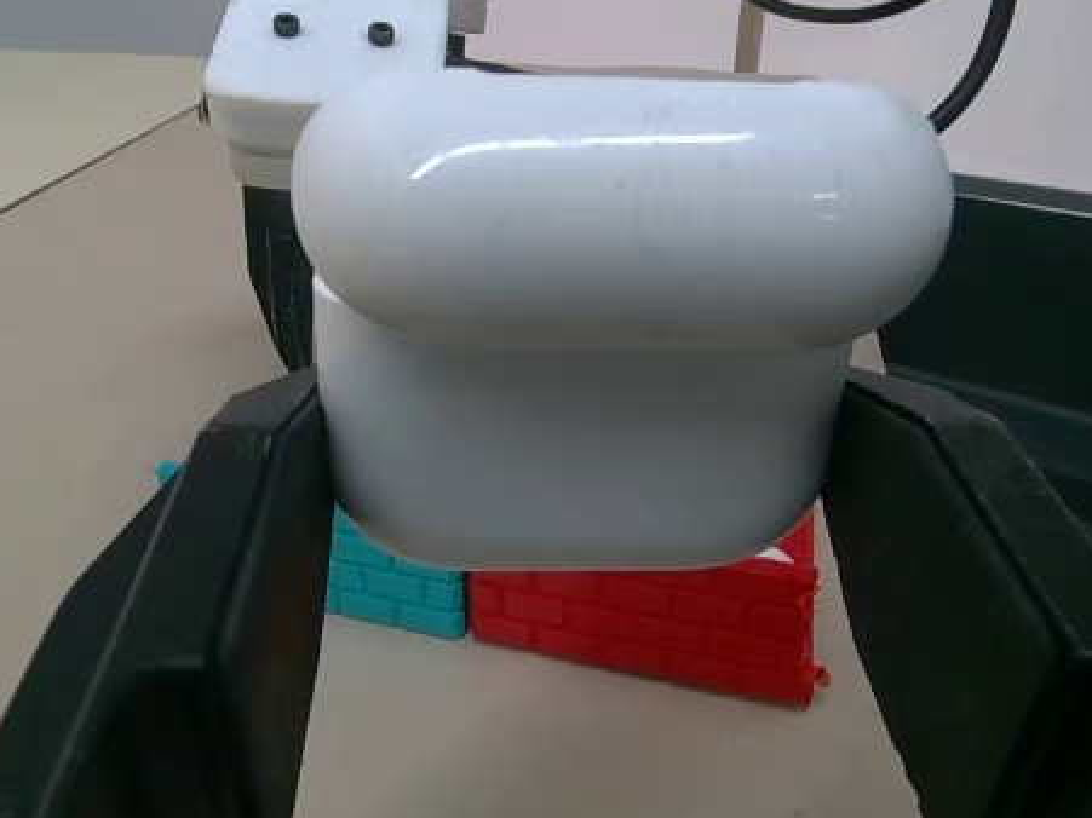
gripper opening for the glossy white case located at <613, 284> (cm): 4.8
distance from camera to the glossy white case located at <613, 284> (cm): 7.0
